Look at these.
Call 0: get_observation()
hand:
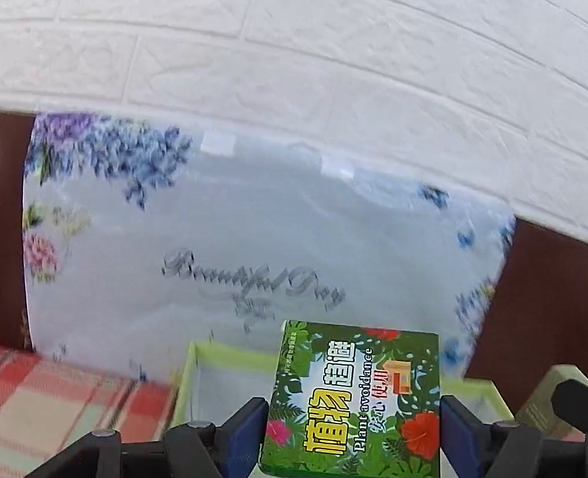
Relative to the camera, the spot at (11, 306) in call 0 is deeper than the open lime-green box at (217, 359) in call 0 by 5.8 centimetres.
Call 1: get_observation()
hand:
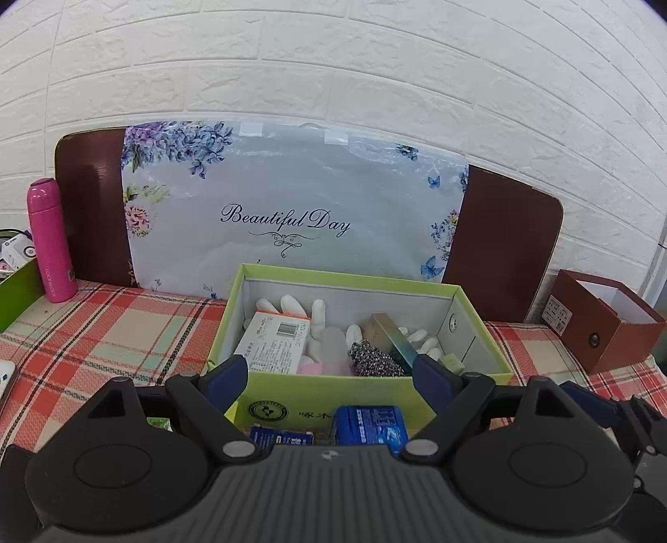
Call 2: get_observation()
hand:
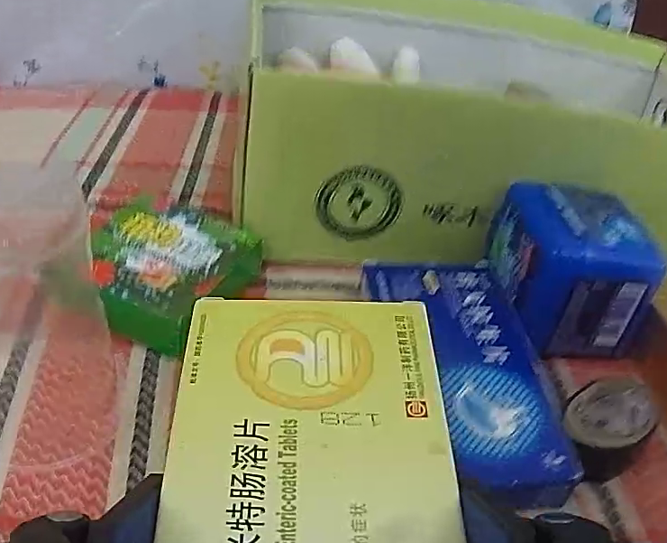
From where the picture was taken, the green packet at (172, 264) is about 25.0 centimetres away.
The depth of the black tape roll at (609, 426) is 21.3 centimetres.
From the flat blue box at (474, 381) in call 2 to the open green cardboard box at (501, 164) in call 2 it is 9.6 centimetres.
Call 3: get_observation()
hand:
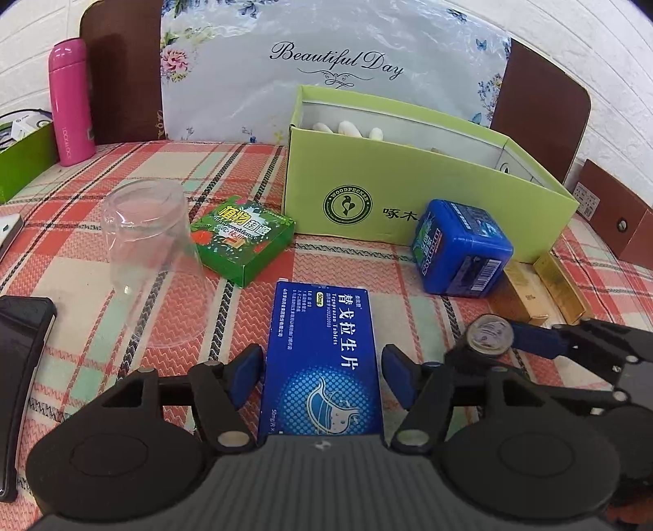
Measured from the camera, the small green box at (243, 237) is 20.3 centimetres away.
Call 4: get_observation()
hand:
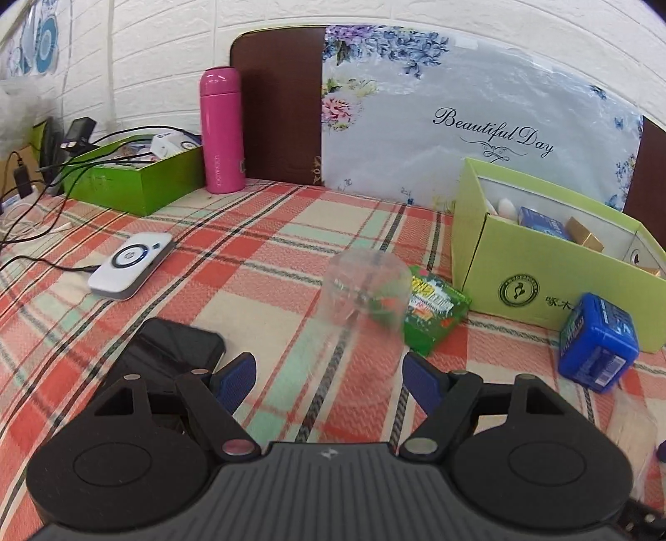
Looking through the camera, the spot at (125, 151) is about 47.3 centimetres away.
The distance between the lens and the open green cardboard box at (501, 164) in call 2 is 26.7 centimetres.
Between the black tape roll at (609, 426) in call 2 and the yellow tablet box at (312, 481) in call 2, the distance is 13.0 centimetres.
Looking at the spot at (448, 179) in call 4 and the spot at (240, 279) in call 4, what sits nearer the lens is the spot at (240, 279) in call 4.
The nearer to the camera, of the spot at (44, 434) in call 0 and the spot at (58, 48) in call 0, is the spot at (44, 434) in call 0.
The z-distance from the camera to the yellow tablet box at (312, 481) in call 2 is 13.0 centimetres.
